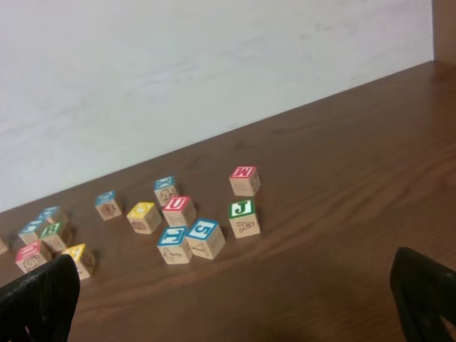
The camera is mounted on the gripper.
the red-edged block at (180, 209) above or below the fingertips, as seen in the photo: Above.
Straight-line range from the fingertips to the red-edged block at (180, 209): 12.0 inches.
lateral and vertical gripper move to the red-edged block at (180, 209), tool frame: 2.5 inches left, 5.4 inches down.
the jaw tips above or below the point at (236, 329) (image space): Above.
